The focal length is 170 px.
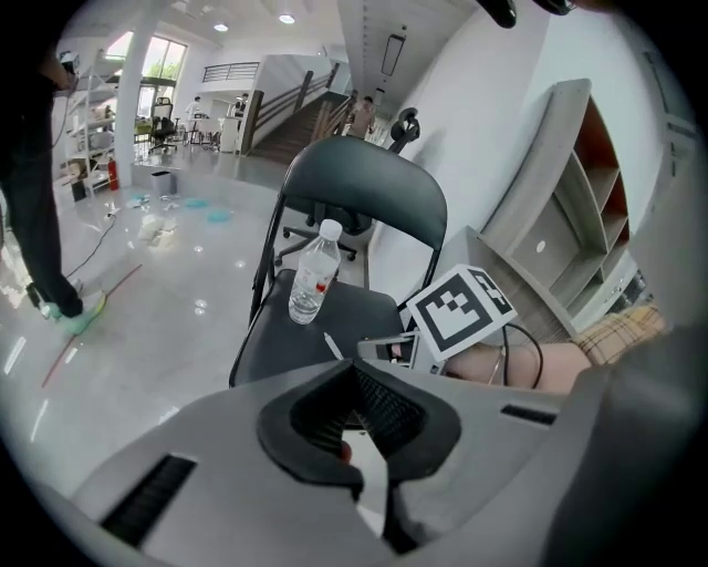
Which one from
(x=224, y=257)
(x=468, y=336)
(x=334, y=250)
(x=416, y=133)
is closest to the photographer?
(x=468, y=336)

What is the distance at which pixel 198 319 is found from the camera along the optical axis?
0.64 meters

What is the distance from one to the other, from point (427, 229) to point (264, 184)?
231.2cm

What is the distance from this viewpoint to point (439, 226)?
1.358 ft

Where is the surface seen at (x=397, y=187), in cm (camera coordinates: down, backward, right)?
(-23.4, -37.7, 11.4)

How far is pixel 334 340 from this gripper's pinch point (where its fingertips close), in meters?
0.26

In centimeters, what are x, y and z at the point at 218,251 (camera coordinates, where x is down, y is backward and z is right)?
(-19.9, -94.9, -90.8)

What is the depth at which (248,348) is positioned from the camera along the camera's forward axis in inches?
10.45

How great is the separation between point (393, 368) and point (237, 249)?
127.6cm

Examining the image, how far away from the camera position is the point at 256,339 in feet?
0.93

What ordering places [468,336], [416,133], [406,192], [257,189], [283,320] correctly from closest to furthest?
[468,336]
[283,320]
[406,192]
[416,133]
[257,189]

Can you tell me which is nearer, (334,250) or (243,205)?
(334,250)

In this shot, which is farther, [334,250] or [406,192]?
[406,192]

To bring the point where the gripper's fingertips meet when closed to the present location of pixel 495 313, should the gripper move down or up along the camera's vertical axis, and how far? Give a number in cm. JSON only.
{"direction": "up", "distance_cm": 2.8}

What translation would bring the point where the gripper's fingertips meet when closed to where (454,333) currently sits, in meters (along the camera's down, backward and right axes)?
(-0.010, -0.010, 0.075)

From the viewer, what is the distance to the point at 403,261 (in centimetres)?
79.9

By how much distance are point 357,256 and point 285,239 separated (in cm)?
63.5

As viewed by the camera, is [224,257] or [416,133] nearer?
[416,133]

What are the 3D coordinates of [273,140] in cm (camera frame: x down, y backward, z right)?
(-286.7, -259.7, -158.6)

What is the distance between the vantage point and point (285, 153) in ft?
8.64

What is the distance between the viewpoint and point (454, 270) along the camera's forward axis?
0.14 m

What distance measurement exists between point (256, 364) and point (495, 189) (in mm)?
706

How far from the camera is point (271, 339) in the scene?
29.7cm

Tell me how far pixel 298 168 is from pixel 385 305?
44.3 centimetres

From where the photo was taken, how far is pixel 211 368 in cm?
53.7

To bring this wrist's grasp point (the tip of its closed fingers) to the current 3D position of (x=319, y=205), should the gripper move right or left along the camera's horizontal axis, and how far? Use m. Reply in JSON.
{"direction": "left", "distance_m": 0.178}

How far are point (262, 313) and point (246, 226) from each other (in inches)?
48.53
